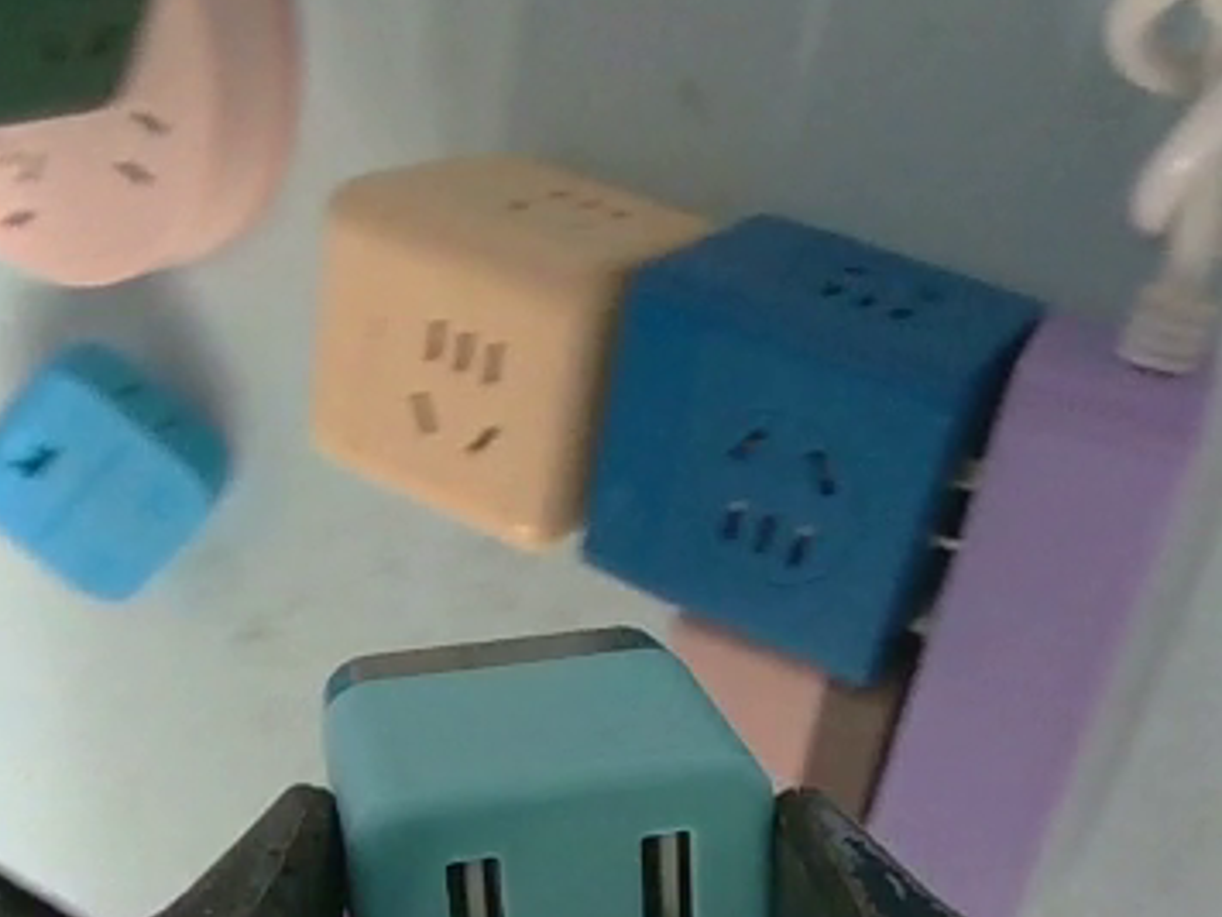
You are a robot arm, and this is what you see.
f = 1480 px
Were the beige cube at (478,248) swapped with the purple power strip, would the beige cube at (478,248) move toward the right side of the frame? yes
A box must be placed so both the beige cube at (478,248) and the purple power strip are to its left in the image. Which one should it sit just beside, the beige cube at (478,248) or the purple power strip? the purple power strip
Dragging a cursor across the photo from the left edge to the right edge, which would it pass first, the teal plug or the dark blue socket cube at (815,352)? the teal plug
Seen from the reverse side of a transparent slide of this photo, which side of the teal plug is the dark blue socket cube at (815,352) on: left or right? left
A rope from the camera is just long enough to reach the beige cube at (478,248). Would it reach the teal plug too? yes
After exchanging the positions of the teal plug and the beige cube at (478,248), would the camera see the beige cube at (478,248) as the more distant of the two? no
